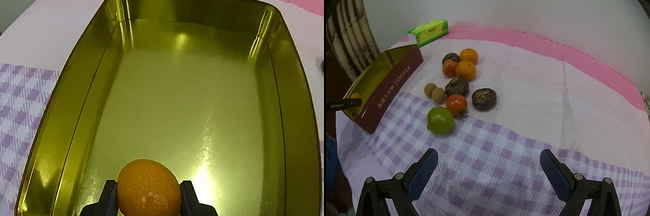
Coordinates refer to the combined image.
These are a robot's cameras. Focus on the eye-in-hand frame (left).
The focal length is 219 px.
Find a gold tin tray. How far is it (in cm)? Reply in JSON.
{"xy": [94, 74], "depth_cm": 19.2}
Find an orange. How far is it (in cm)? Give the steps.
Pixel: (149, 195)
Edges: (117, 195), (181, 195)
Apparent size = 181 − 117 = 64 px
Real size ≈ 3.3 cm
Depth = focal length × real size ÷ apparent size = 219 × 3.3 ÷ 64 = 11.3 cm
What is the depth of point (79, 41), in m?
0.153
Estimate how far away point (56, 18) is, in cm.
25.3
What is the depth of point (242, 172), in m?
0.151
